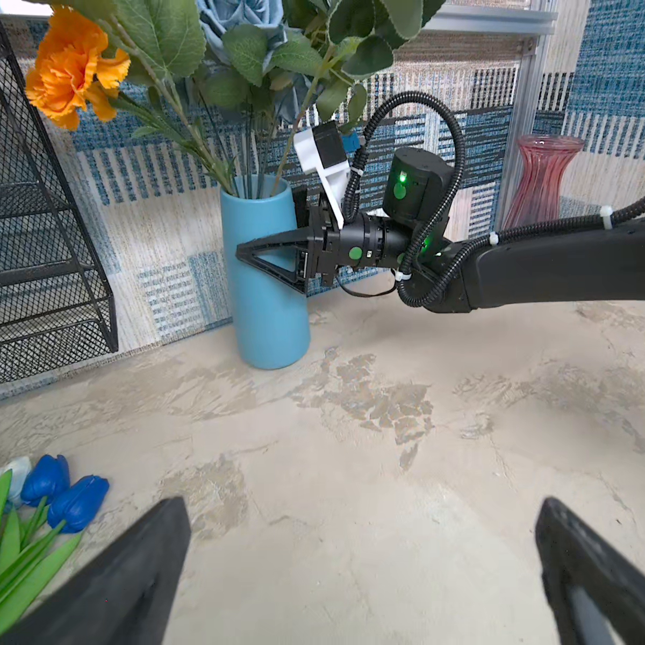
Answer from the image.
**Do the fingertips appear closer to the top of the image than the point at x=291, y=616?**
Yes.

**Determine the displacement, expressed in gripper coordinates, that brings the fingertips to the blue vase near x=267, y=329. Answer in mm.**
107 mm left, then 131 mm down, then 332 mm forward.

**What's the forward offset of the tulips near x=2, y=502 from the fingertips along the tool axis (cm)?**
14.3 cm.

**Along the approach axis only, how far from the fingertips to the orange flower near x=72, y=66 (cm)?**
26.6 cm.

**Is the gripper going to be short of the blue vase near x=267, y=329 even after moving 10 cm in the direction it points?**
Yes.

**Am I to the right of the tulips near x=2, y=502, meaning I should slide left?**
Yes.

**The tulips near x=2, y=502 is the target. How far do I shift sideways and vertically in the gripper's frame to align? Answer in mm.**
292 mm left, then 179 mm down.

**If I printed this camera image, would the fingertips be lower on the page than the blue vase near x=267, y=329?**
Yes.

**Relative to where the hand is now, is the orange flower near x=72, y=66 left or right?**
Left.

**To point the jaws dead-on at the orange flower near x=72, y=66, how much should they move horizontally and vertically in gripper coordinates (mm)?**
214 mm left, then 121 mm up.

